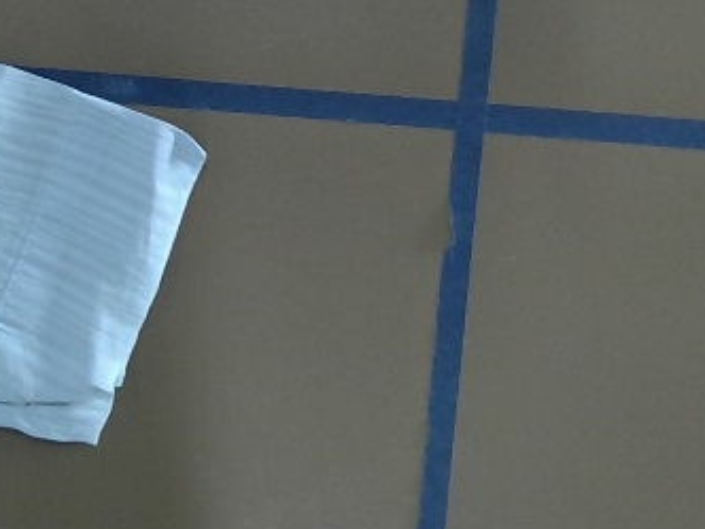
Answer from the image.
What distance is there between the spot at pixel (512, 251) and the spot at pixel (544, 109)? Give it in centimetres. Return JSON.
Answer: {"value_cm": 5.0}
distance from camera to the spot at pixel (544, 109)? Give it in centimetres. Return JSON.
Answer: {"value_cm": 34.4}
Give the 3D distance separating the spot at pixel (285, 336) and the spot at pixel (565, 287). Give it in centimetres. Return JSON.
Answer: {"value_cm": 9.8}
